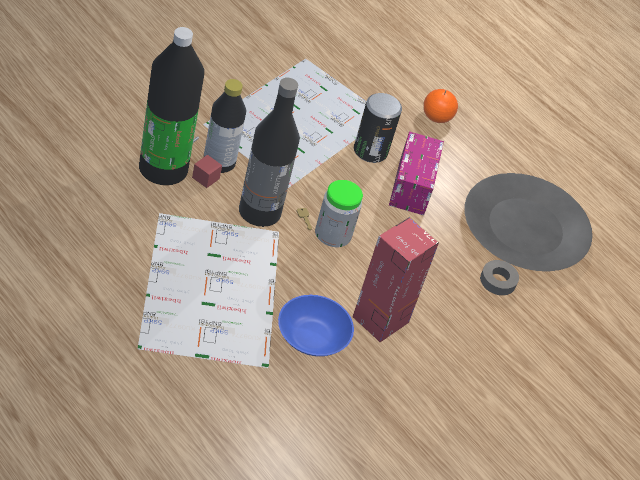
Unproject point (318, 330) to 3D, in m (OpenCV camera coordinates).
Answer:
(-0.002, 0.149, 2.294)

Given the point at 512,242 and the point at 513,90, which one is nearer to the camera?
the point at 512,242

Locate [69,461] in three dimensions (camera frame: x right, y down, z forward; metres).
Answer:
(-0.367, 0.325, 2.048)

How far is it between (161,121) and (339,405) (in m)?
0.565

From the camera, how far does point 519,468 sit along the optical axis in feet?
7.186

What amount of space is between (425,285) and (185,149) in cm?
47.6

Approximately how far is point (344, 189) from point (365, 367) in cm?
31.2

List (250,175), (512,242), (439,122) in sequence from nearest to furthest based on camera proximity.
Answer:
(250,175), (512,242), (439,122)

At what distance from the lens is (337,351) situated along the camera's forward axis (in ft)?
7.339

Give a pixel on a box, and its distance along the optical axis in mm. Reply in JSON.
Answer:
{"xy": [416, 173], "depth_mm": 2488}

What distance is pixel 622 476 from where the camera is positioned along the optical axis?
2218mm

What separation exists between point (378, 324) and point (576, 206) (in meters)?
0.525

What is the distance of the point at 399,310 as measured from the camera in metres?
2.271

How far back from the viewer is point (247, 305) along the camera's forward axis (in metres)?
2.307

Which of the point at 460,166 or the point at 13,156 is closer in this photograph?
the point at 13,156

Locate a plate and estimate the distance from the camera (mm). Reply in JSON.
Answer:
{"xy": [528, 222], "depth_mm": 2556}

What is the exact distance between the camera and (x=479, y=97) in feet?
9.094

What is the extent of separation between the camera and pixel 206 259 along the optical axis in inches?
92.77

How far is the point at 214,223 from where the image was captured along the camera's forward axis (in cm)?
241.4
